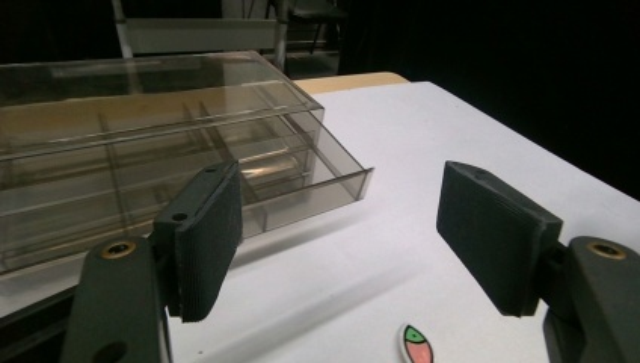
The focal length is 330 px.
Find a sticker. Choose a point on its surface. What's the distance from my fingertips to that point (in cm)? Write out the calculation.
Where the fingertips would meet: at (348, 203), depth ≈ 11.4 cm
Sticker: at (414, 344), depth ≈ 22.5 cm
Ahead = object depth − fingertip depth = 22.5 − 11.4 = 11.1 cm
Right of the fingertips ≈ 5.6 cm
Down from the fingertips ≈ 10.5 cm
Total distance = √(ahead² + right² + down²) = √(11.1² + 5.6² + 10.5²) = 16.3 cm
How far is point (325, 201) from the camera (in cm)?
21.2
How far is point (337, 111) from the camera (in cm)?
47.8
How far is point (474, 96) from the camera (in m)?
0.971
